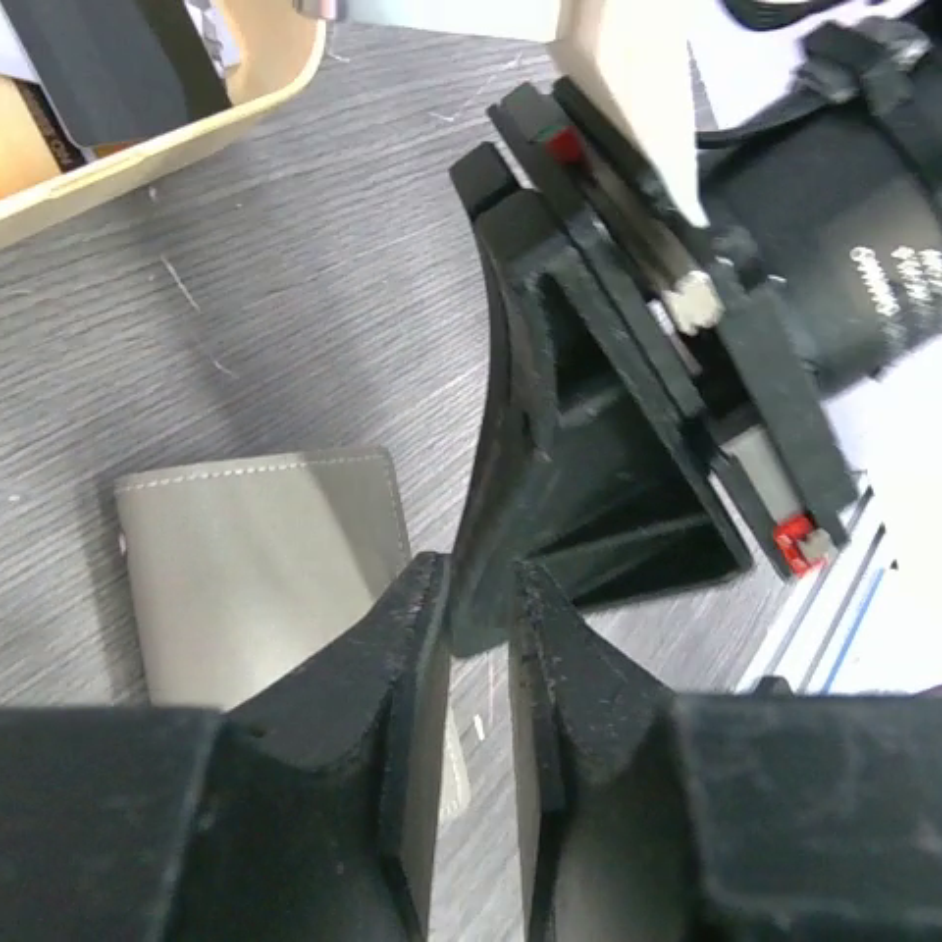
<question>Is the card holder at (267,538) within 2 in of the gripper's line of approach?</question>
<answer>no</answer>
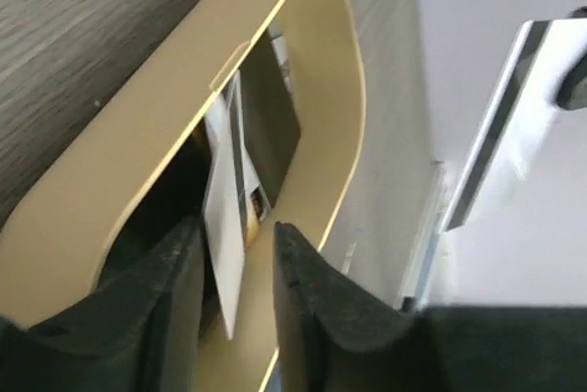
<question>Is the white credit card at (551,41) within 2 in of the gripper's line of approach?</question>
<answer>no</answer>
